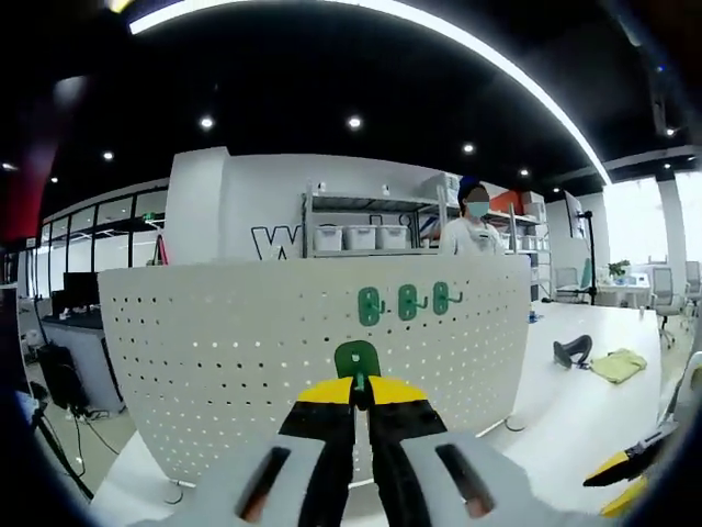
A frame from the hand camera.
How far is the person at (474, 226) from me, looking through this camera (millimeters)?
About 1453 millimeters from the camera.
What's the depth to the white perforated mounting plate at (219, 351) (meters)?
Maybe 0.215 meters.
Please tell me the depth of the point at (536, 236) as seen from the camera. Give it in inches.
Its depth is about 127.4 inches.
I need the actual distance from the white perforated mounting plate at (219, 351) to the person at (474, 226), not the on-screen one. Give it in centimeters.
Roughly 162.3 centimeters in a straight line.
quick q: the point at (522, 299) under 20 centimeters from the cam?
No.
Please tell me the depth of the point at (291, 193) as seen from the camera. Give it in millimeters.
It's roughly 2590 millimeters from the lens.
